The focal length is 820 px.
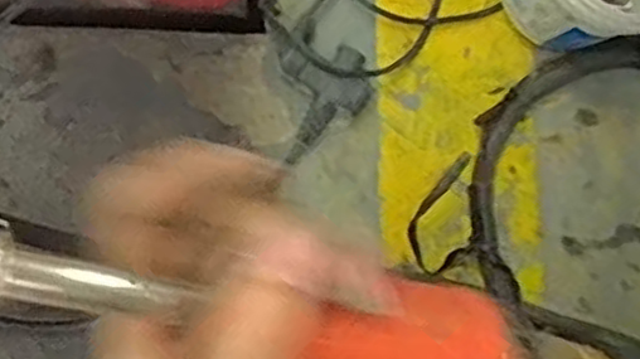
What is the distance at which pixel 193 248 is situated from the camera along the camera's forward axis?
0.281 meters

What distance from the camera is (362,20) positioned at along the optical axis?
2.627 feet

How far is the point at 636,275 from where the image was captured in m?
0.822

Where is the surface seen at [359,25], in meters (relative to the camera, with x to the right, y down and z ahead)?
(0.038, -0.148, 0.798)

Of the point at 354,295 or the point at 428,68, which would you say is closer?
the point at 354,295

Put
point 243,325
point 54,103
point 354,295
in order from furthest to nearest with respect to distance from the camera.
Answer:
point 54,103
point 354,295
point 243,325

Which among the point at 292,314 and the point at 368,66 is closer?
the point at 292,314

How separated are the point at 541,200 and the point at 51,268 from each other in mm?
644

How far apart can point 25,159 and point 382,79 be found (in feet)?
1.133

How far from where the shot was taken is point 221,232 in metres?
0.282

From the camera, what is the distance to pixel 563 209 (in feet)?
2.695

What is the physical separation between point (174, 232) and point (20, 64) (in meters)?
0.547

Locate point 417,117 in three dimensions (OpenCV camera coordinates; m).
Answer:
(0.092, -0.059, 0.805)

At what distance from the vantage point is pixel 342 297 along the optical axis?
0.261 meters

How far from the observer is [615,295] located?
0.813 m

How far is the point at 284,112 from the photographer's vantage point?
0.781 metres

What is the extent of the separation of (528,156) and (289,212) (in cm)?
56.6

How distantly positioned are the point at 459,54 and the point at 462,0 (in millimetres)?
57

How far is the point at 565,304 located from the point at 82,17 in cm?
53.0

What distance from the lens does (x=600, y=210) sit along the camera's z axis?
827mm

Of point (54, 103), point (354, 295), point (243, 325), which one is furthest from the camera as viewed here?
point (54, 103)

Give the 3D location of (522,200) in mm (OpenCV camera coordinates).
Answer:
(187, 19, 808)
